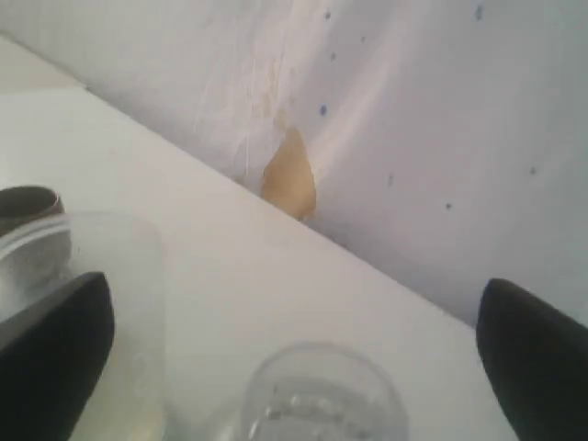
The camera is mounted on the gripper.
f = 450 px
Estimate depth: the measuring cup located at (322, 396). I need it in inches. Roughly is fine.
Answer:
Approximately 14 inches.
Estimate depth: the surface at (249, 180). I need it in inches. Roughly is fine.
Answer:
Approximately 27 inches.
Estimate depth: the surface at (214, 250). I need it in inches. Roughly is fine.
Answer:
Approximately 21 inches.
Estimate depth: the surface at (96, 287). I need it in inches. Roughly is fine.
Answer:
Approximately 4 inches.
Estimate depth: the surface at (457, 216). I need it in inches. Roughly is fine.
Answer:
Approximately 18 inches.
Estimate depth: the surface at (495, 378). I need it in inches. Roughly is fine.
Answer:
Approximately 4 inches.
